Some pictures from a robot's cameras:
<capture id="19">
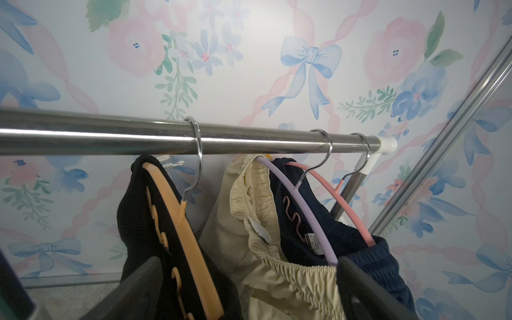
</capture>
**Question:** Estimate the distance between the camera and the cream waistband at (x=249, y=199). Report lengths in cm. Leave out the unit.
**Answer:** 32.8

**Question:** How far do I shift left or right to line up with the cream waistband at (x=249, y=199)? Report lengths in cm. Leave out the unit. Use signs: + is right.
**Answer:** -0.5

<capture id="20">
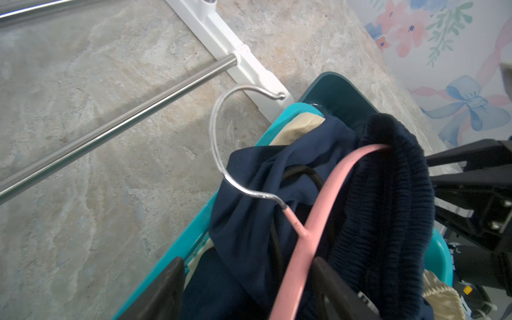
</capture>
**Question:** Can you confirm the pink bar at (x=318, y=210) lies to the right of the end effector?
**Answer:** Yes.

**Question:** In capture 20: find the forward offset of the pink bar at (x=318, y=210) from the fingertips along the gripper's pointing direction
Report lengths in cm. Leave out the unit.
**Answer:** 2.0

